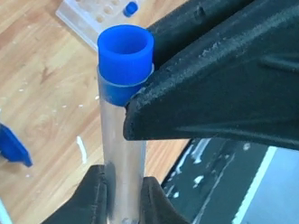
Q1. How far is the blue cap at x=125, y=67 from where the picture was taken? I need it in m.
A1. 0.087

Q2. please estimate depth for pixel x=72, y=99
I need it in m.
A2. 0.478

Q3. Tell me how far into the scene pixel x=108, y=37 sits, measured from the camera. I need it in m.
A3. 0.089

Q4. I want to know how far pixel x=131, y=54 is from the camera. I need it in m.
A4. 0.086

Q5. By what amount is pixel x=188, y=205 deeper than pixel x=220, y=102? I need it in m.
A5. 0.423

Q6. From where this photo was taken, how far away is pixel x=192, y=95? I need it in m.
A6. 0.095

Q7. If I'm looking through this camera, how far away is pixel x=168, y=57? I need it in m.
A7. 0.098

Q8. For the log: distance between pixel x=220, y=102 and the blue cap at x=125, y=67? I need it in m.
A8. 0.029

